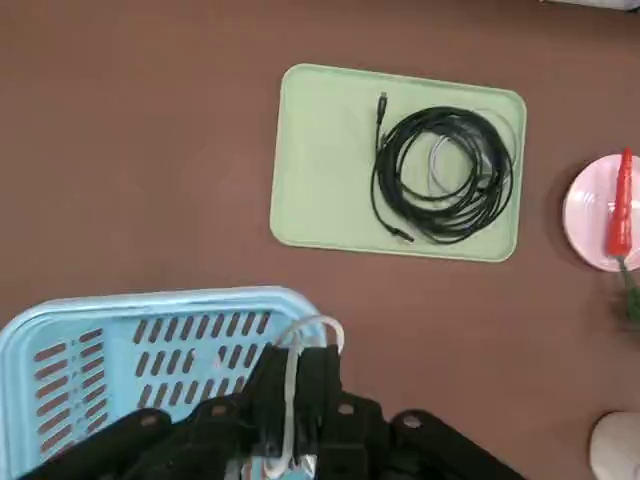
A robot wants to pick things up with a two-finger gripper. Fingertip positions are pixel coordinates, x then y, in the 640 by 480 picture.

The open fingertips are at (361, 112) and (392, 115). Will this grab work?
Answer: Yes

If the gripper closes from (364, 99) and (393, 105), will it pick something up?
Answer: Yes

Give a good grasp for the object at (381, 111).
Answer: [[366, 115], [387, 117]]

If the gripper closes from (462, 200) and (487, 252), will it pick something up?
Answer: No

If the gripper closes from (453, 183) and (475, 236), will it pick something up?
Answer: Yes

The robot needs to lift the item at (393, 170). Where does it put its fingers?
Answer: [[450, 186], [473, 240]]

